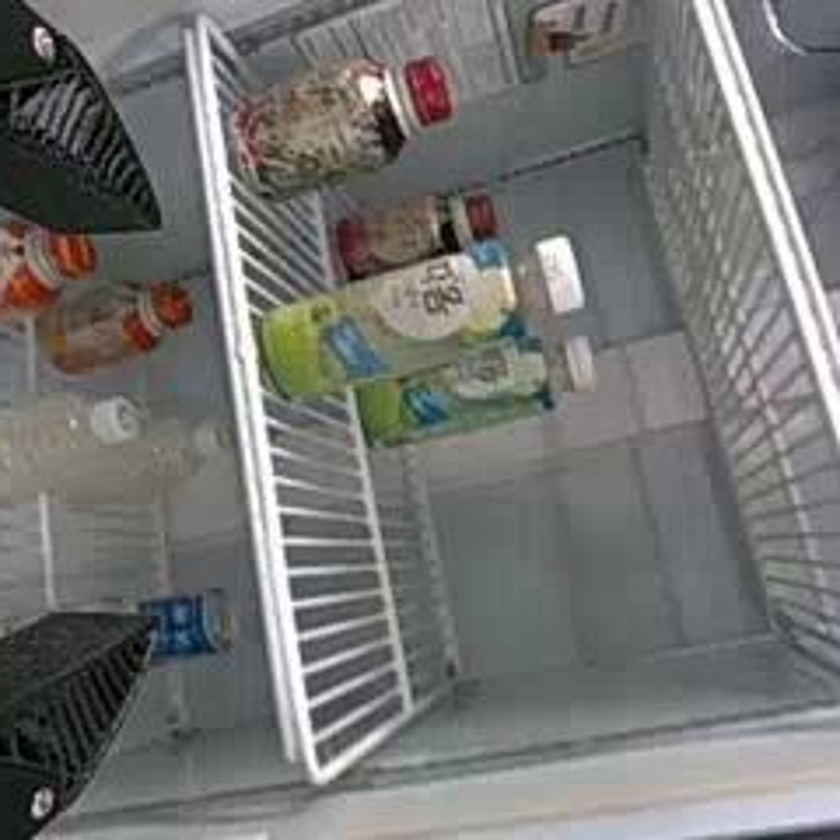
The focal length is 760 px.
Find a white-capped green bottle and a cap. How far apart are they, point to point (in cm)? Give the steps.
White-capped green bottle: pixel (502, 386), depth ≈ 54.6 cm
Cap: pixel (113, 414), depth ≈ 50.9 cm
Difference across the image ≈ 26.5 cm
Depth difference = 54.6 - 50.9 = 3.7 cm
Distance = sqrt(difference across the image^2 + depth difference^2) = sqrt(26.5^2 + 3.7^2) = 26.8 cm
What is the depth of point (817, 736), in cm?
32.6
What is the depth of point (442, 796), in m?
0.355
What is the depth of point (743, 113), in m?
0.370
